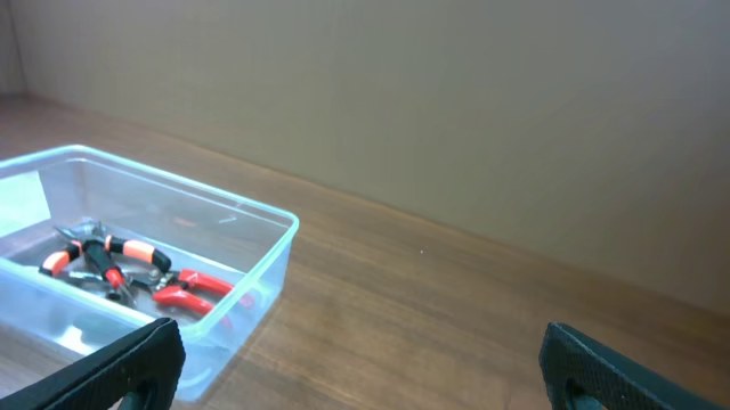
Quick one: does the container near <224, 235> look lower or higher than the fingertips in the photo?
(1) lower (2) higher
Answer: (2)
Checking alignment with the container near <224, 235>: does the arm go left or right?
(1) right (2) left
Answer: (2)
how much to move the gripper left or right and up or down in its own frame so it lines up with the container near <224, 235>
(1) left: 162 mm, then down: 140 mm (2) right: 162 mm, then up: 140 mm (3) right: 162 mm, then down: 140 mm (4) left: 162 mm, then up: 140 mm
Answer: (1)
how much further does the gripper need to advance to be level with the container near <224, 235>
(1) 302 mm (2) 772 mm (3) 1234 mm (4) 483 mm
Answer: (1)
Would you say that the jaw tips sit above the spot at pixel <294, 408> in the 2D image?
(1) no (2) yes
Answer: (2)
